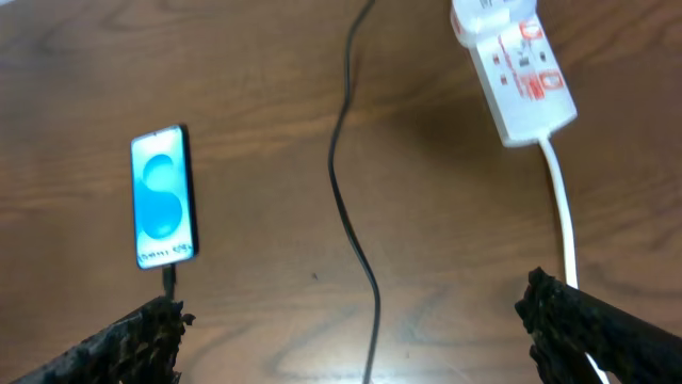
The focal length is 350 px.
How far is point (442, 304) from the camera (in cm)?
32.2
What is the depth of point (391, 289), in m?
0.334
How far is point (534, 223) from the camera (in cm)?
32.0
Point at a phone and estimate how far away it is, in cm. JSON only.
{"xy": [166, 244], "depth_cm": 38.3}
